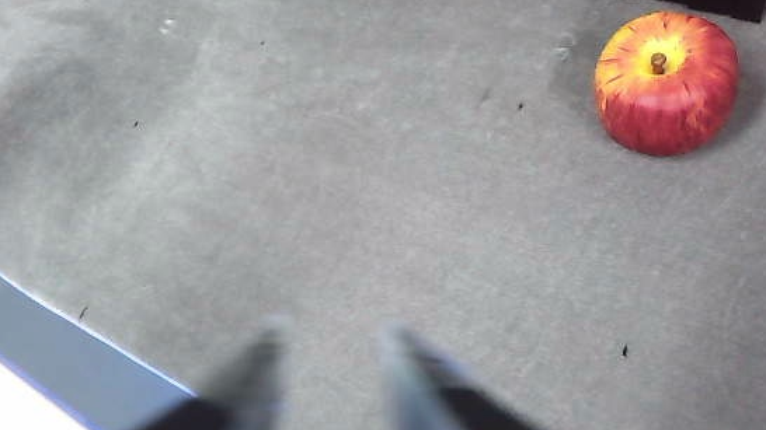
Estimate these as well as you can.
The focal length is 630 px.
Operator: What translation, sideways and vertical only, points the jaws at the apple located at <667, 73>? Give it in millimetres. Number only. Positive means right and down.
Robot: (+168, -24)
Operator: Teleop check — nudging the hand 100 millimetres forward, would it still be short of the apple located at <667, 73>?
Robot: yes
